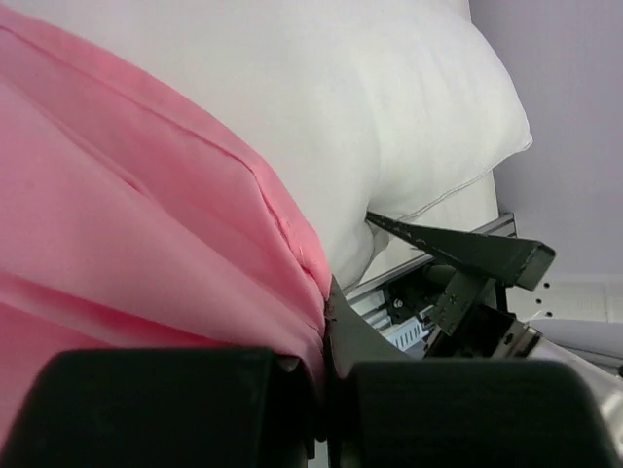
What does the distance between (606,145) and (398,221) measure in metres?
0.620

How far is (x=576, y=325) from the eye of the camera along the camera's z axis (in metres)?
0.750

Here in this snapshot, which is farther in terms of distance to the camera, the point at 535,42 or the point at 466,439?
the point at 535,42

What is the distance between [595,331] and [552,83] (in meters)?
0.476

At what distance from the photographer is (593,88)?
639mm

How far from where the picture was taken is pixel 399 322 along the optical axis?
0.585m

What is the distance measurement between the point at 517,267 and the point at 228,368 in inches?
6.68

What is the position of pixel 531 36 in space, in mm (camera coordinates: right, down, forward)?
(394, -361, 686)

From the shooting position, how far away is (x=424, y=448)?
0.030m

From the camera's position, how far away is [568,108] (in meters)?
0.676

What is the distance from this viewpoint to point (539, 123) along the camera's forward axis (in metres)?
0.718

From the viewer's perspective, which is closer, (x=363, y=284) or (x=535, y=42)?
(x=363, y=284)

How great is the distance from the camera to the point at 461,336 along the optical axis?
218 millimetres

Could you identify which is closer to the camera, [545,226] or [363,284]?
[363,284]

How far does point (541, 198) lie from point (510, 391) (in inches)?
33.42

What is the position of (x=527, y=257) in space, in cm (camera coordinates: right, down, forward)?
(9.5, 1.0, 17.1)

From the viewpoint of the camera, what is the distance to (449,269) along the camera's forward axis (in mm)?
585
